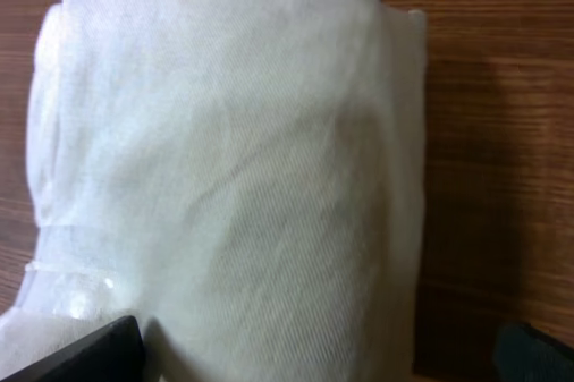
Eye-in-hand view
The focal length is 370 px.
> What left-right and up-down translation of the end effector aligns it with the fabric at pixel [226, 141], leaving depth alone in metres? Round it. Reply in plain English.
About 0.03 m left and 0.05 m up.
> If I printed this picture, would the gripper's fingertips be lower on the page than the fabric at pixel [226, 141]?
Yes.
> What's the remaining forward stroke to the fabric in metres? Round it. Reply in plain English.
I'd say 0.02 m.
